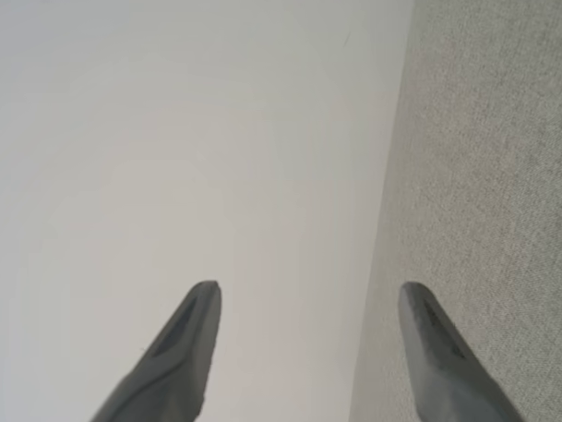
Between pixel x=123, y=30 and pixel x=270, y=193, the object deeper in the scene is pixel x=270, y=193.
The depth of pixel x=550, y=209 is 167 millimetres.
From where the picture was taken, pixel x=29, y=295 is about 709 millimetres away.
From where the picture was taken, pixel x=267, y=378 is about 831 millimetres away.
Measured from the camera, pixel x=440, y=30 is 274 millimetres away.
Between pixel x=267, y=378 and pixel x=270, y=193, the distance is 372 millimetres.
